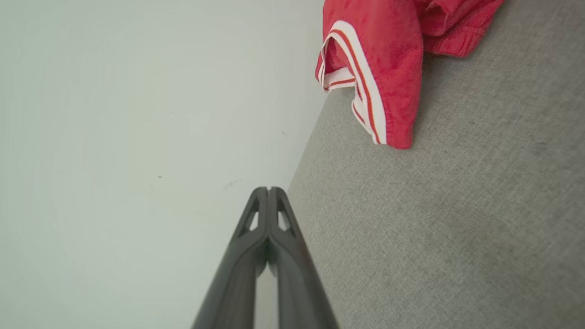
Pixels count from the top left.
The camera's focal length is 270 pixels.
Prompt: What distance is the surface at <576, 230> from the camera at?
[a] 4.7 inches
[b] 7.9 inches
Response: [a] 4.7 inches

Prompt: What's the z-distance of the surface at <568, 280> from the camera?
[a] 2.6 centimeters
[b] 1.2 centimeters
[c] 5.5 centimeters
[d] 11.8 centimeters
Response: [d] 11.8 centimeters

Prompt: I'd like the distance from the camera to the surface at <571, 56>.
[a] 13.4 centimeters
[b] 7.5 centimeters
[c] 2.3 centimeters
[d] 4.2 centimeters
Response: [a] 13.4 centimeters

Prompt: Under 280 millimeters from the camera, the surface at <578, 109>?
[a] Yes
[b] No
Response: [a] Yes

